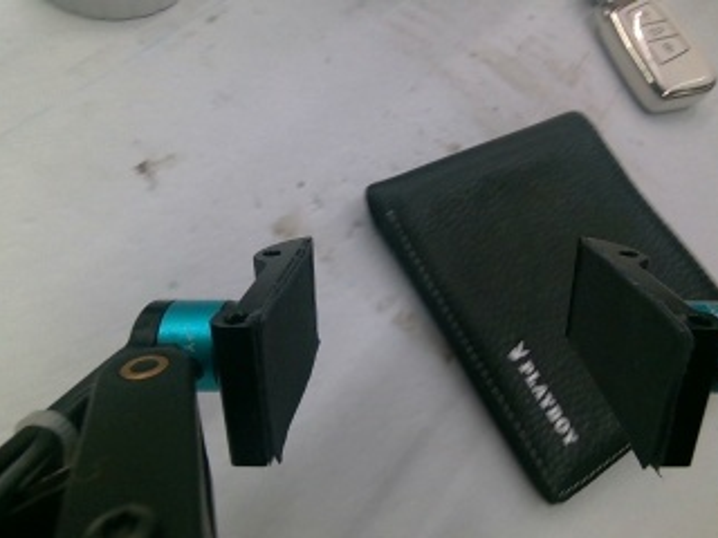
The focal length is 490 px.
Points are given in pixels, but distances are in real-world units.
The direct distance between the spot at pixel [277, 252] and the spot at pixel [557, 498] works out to 11cm.
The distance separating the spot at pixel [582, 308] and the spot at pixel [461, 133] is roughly 11cm.
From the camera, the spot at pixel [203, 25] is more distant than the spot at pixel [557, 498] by 6cm.
